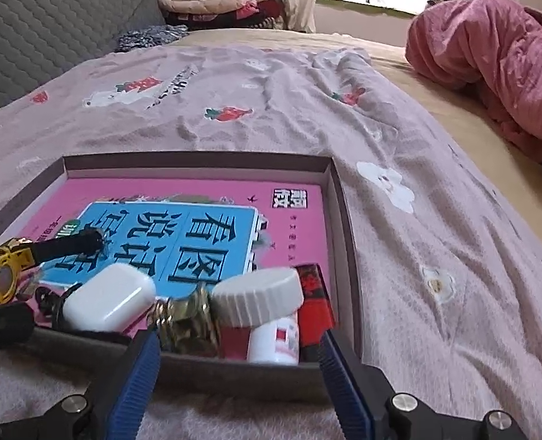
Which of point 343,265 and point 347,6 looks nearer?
point 343,265

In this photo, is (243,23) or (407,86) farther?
(243,23)

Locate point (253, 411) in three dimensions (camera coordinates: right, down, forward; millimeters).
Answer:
(-8, 102, 162)

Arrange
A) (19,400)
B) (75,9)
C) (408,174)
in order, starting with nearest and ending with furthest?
1. (19,400)
2. (408,174)
3. (75,9)

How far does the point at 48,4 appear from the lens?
0.77 meters

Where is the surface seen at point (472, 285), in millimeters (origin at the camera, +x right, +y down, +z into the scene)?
(163, 49, 238)

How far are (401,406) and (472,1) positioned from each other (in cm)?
92.3

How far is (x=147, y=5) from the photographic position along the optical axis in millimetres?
1413

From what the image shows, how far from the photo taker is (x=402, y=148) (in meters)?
0.43

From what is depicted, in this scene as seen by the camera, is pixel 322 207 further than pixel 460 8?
No

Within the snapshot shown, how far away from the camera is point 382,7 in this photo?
2369 millimetres

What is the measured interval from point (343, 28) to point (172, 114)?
258.3 cm

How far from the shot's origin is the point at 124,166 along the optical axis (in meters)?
0.34

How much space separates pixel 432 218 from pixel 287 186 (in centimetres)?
15.2

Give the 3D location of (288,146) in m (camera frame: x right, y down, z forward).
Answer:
(0.023, -0.095, 0.432)

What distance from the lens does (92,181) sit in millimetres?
344

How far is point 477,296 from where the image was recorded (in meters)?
0.23

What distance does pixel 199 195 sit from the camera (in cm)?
32.0

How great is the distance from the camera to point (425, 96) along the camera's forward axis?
0.73 meters

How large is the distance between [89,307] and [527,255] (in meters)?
0.37

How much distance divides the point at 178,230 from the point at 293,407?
169mm

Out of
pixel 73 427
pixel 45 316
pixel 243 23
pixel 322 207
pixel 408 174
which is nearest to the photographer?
pixel 73 427

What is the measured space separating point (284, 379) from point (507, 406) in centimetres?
15.2
